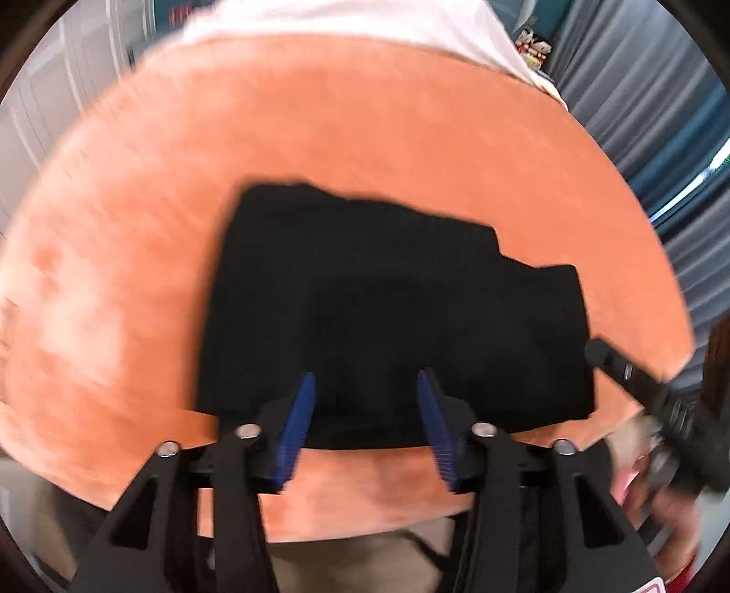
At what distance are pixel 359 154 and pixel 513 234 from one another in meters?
0.224

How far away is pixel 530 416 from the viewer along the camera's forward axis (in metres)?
0.202

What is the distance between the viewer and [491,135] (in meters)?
0.442

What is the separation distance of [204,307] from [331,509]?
7.33 inches

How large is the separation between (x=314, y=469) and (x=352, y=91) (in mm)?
553

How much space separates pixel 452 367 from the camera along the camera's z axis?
0.647ft

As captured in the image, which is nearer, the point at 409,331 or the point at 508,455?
the point at 508,455

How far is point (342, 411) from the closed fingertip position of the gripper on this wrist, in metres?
0.051

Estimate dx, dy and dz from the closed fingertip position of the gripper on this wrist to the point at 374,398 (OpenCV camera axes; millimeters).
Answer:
(6, 22, 44)

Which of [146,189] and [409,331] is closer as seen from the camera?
[409,331]

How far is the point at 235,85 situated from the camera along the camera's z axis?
36.1cm

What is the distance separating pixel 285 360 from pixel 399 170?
0.272m

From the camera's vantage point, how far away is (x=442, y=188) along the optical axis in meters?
0.332

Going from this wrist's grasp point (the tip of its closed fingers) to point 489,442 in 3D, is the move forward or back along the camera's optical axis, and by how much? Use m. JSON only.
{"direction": "back", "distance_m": 0.064}

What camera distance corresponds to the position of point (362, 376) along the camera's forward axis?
7.02 inches

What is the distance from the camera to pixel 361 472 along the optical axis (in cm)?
19.1

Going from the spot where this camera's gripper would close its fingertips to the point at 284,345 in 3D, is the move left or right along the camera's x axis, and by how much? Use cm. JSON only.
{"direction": "left", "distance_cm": 5.1}

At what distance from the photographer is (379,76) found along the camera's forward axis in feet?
1.504

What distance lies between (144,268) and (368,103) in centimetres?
41.5

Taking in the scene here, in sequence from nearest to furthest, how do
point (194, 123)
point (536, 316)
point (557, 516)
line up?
point (557, 516), point (536, 316), point (194, 123)

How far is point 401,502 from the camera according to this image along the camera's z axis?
7.29 inches

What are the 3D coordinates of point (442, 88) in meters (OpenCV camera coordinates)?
(0.177, -0.504, 0.496)

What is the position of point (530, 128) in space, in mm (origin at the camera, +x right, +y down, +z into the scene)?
(421, -457, 531)

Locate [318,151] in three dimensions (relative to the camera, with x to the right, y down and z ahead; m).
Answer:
(-0.057, -0.193, 0.311)

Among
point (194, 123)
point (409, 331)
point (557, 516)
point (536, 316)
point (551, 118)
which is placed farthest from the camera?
point (551, 118)

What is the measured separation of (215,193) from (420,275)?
22.8cm

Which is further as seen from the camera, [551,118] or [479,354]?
[551,118]
